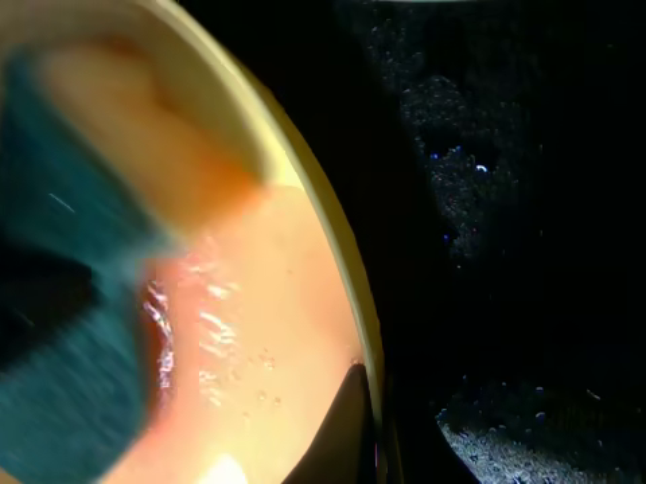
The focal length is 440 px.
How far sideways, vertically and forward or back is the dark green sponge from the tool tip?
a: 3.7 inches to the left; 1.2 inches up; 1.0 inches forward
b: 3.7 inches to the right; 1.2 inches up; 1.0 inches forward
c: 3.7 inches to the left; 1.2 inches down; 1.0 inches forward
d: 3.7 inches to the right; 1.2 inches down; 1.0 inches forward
c
